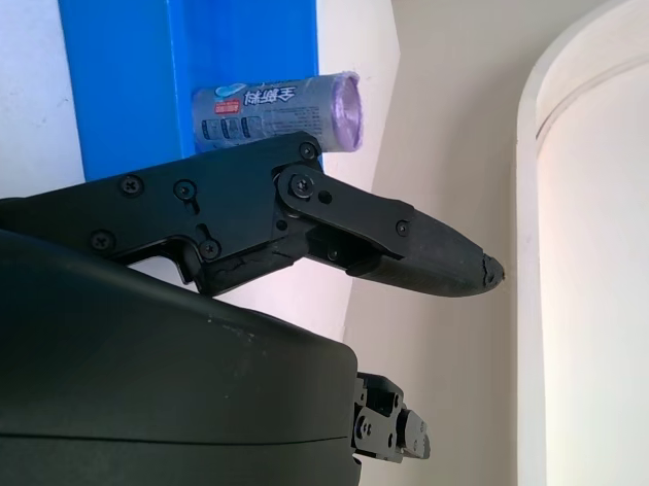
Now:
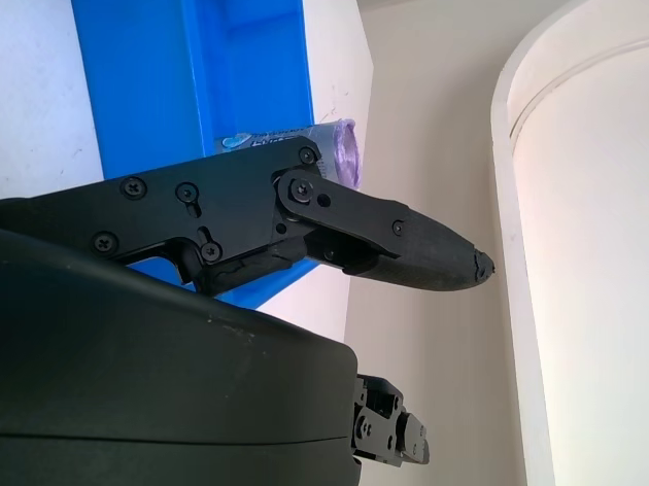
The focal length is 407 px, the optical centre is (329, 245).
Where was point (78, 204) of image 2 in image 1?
on the gripper
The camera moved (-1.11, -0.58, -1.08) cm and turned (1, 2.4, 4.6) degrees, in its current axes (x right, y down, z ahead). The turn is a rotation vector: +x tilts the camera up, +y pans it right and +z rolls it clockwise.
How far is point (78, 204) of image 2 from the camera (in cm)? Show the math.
Same point in image 1: it moves with the camera, so can't triangulate
Estimated depth ≈ 6.8 cm
